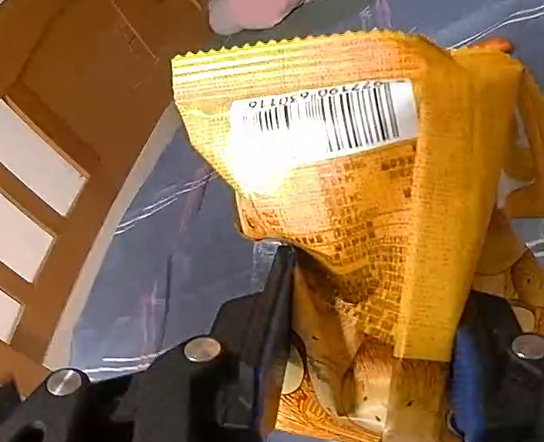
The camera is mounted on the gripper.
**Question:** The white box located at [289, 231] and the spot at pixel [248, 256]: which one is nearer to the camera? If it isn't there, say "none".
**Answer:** none

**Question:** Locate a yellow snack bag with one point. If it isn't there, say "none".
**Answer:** [376, 194]

